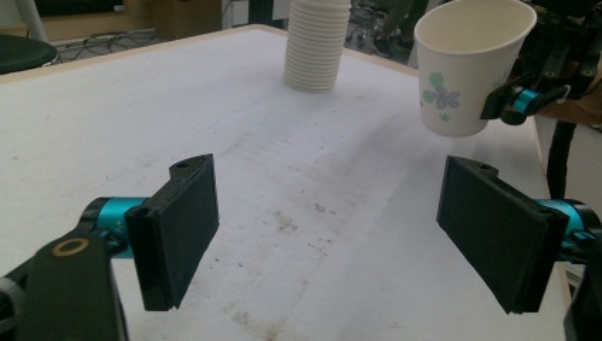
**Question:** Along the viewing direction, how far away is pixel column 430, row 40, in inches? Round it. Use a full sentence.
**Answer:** The distance between the lens and pixel column 430, row 40 is 9in.

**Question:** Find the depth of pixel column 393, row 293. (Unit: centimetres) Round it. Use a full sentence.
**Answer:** From the viewpoint of this photo, pixel column 393, row 293 is 18cm away.

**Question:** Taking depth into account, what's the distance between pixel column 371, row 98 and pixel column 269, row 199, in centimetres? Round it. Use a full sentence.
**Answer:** The distance separating pixel column 371, row 98 and pixel column 269, row 199 is roughly 25cm.

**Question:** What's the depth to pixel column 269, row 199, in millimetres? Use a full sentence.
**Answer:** The distance from the camera to pixel column 269, row 199 is 229mm.

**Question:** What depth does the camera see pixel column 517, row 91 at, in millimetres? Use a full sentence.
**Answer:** The camera sees pixel column 517, row 91 at a depth of 215mm.

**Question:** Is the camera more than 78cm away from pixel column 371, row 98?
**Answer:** no

